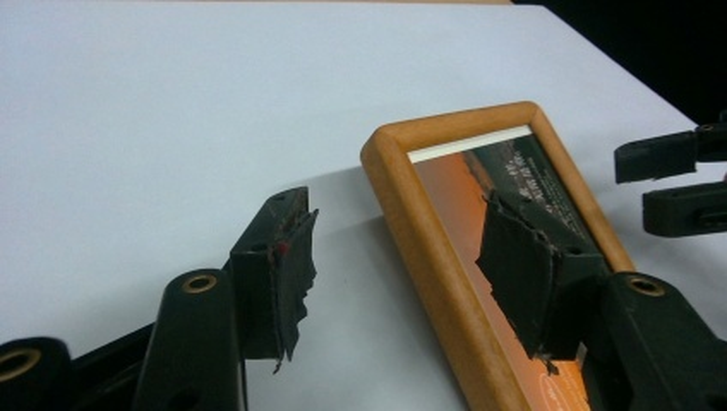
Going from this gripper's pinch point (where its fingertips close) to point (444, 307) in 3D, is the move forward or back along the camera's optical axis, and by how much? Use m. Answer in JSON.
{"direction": "forward", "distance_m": 0.037}

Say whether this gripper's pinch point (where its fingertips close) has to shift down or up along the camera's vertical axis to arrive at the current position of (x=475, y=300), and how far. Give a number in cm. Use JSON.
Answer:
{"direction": "down", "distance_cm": 3.6}

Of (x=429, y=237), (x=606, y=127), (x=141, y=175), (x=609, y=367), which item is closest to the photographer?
(x=609, y=367)

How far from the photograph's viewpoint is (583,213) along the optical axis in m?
0.201

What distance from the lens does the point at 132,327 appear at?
0.481ft

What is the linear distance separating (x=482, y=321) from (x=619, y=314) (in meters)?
0.089

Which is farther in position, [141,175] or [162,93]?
[162,93]

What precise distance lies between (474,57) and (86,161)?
1.102 feet

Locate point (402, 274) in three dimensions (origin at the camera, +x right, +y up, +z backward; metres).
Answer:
(0.020, -0.036, -0.196)

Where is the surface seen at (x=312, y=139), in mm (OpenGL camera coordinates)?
(-32, 42, -238)

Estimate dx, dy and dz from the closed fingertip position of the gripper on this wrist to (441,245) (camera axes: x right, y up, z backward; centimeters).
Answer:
(2.2, -1.4, -4.1)

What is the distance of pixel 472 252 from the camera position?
164 millimetres

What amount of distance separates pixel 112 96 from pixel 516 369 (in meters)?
0.253

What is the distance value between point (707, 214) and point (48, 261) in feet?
0.949

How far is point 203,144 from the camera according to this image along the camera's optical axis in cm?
21.1

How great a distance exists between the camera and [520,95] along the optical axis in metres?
0.351

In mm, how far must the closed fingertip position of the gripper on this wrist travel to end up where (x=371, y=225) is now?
99

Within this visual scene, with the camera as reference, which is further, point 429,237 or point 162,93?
point 162,93

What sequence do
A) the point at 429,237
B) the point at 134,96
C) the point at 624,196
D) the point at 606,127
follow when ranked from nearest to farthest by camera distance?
the point at 429,237
the point at 134,96
the point at 624,196
the point at 606,127

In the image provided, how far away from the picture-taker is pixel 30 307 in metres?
0.141

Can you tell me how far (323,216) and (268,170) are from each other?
43mm

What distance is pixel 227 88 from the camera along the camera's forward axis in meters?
0.245

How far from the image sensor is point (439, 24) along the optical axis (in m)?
0.395

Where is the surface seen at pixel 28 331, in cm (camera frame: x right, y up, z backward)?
(-12.4, -4.7, -13.7)

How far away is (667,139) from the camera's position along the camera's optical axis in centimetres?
21.4

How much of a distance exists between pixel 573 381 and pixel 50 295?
0.217m
